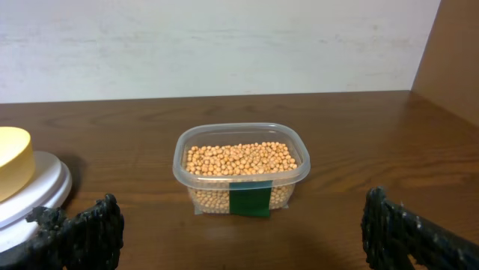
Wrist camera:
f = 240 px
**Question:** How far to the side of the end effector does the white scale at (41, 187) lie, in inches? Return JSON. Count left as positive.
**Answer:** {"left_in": 9.3}

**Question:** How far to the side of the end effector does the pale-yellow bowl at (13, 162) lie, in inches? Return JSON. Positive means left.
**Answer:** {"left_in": 9.6}

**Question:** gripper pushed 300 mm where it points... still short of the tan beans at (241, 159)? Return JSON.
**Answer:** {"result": false}

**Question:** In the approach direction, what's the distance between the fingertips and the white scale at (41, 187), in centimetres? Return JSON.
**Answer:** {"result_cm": 16.3}

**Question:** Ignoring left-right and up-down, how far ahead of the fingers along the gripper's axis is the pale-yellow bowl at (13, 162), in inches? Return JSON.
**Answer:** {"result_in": 5.9}

